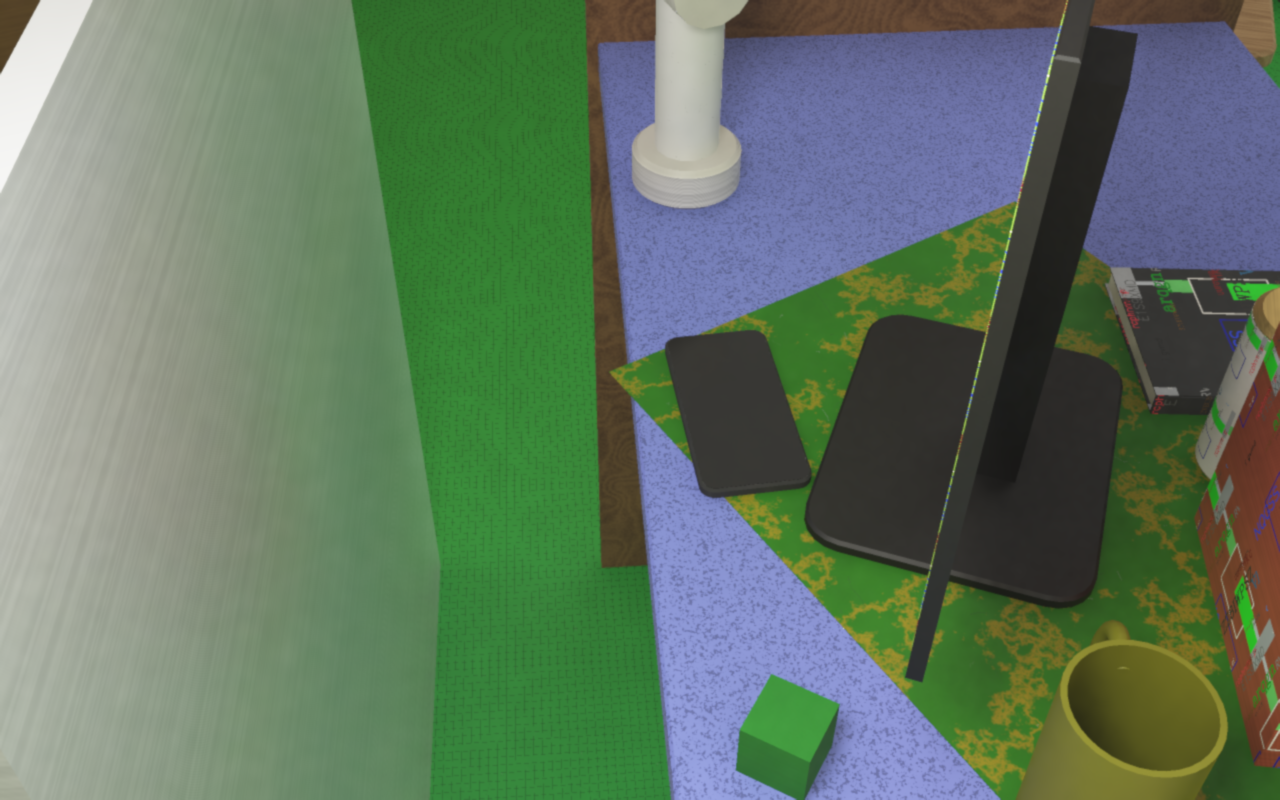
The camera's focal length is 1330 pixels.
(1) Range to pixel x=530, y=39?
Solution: 275.3 cm
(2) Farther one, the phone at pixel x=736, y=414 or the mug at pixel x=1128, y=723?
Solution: the phone
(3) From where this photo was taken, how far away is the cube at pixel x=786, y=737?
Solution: 64.6 cm
